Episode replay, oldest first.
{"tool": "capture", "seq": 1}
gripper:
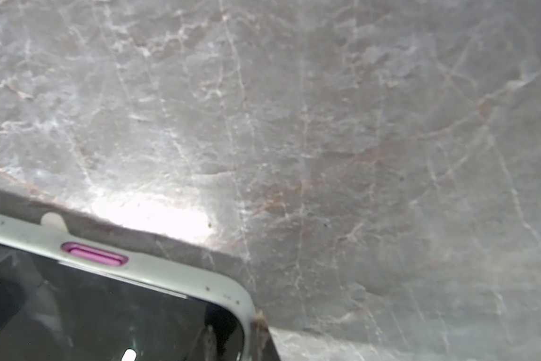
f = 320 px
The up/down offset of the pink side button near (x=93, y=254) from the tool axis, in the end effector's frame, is 2.0 centimeters up.
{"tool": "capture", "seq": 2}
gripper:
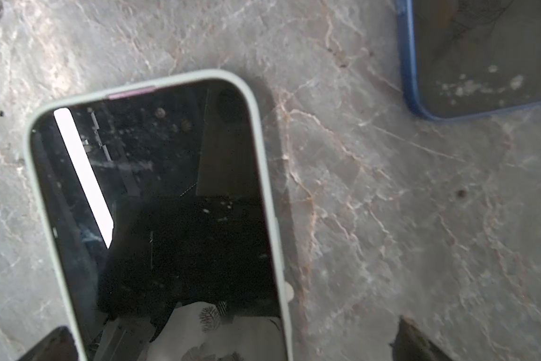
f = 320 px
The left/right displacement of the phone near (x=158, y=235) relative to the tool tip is 2.3 centimeters to the left.
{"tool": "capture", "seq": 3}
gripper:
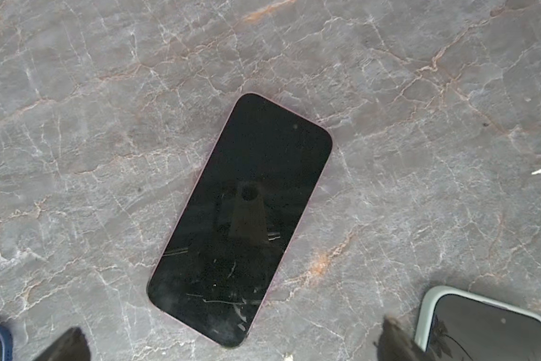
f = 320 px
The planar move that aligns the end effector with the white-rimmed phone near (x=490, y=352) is 16.0 centimeters to the right and 9.7 centimeters down.
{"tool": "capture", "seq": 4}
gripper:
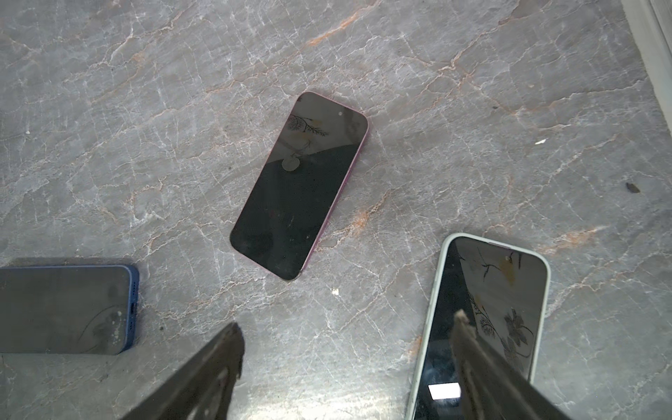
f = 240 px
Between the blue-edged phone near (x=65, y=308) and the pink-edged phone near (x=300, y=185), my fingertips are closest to the pink-edged phone.
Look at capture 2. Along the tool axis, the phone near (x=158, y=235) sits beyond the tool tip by 2.4 centimeters.
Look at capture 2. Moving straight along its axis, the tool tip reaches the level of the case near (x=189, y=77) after 3.6 centimeters.
